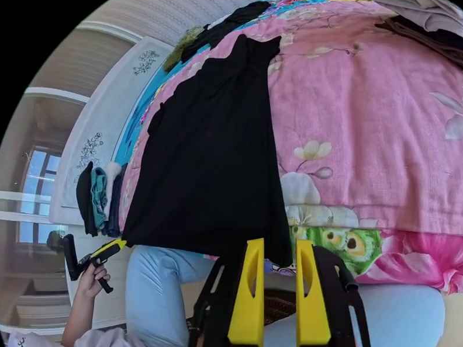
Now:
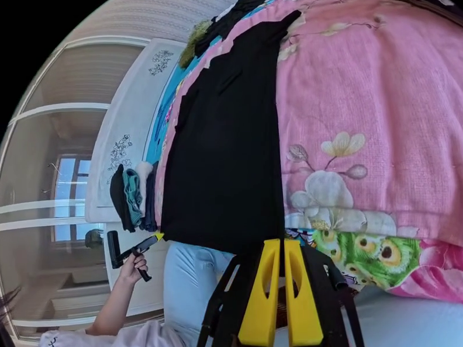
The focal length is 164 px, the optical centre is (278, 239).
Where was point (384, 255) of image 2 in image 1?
[349, 246]
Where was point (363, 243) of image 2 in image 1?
[330, 236]
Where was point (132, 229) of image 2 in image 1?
[94, 233]
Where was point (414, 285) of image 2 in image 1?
[379, 271]
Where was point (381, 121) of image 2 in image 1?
[346, 132]
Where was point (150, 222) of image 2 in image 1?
[113, 226]
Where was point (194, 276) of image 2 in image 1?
[158, 283]
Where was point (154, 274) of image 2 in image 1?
[115, 286]
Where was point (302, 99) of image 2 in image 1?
[279, 111]
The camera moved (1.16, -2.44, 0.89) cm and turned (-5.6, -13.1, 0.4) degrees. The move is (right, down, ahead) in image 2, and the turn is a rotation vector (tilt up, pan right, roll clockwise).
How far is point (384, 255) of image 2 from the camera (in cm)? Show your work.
Same point in image 1: (349, 246)
Lens distortion: too large to triangulate
Depth ≈ 13.7 cm
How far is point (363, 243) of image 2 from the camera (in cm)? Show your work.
Same point in image 1: (330, 236)
Lens distortion: too large to triangulate
Depth ≈ 14.8 cm
